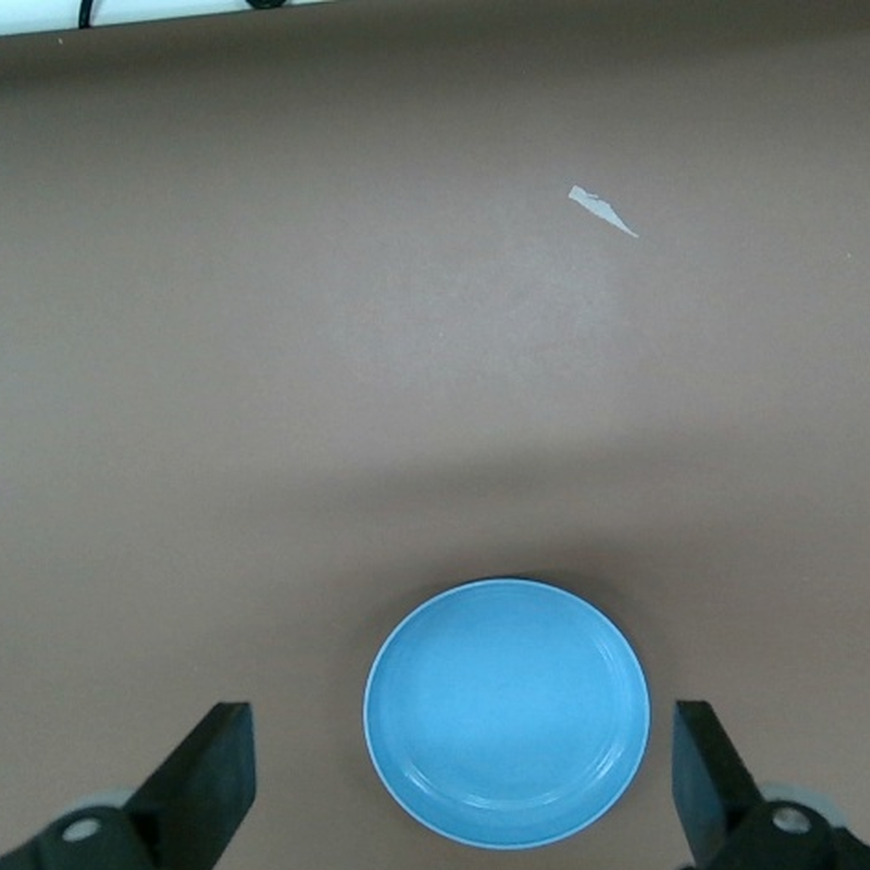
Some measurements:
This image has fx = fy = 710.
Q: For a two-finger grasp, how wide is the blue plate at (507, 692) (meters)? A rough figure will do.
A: 0.20 m.
